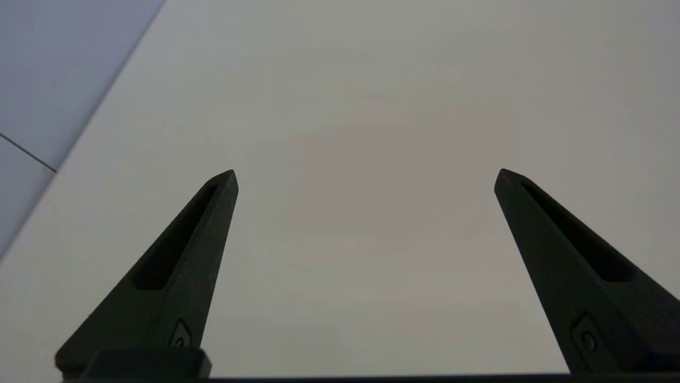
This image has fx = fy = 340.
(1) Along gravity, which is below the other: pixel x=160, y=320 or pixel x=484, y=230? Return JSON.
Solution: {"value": "pixel x=484, y=230"}
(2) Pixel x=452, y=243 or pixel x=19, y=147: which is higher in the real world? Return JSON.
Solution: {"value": "pixel x=19, y=147"}
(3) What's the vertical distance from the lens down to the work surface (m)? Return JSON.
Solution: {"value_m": 0.20}
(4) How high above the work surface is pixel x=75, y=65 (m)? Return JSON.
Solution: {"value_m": 0.04}
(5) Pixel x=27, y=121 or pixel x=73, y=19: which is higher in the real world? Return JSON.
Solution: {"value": "pixel x=73, y=19"}
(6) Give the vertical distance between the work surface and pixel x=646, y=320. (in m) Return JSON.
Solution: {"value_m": 0.13}
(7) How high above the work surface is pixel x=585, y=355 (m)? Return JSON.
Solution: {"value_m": 0.11}
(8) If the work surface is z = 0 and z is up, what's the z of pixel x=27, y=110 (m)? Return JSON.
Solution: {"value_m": 0.04}
